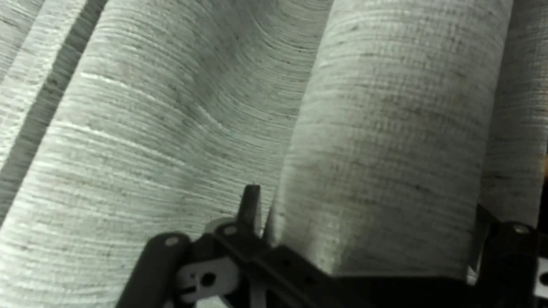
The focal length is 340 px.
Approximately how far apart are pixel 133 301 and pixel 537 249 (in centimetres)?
11.8

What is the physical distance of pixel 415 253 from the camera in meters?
0.110

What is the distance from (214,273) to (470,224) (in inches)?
3.56

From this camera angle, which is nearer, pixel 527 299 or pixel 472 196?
pixel 527 299

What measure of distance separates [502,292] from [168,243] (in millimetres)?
91

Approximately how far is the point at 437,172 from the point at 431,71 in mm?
35

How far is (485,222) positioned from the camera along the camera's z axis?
4.89 inches

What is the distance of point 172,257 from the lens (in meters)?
0.102

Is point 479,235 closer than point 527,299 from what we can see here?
No

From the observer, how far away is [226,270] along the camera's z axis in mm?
113

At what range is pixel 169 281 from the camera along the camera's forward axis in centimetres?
9.3

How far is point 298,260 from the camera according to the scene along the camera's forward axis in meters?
0.092

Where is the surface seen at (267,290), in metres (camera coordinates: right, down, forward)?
(-0.002, 0.038, 0.093)

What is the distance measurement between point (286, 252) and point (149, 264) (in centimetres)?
4.0

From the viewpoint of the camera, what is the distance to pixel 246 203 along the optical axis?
0.138 m

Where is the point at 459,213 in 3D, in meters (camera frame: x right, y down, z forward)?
(0.064, 0.021, 0.115)

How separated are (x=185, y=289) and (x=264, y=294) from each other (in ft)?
0.096

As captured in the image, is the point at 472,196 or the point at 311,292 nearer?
the point at 311,292

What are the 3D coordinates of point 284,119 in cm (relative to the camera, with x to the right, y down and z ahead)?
(0.7, -2.2, 21.3)

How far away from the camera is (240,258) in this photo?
99 mm

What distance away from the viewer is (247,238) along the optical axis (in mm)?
111
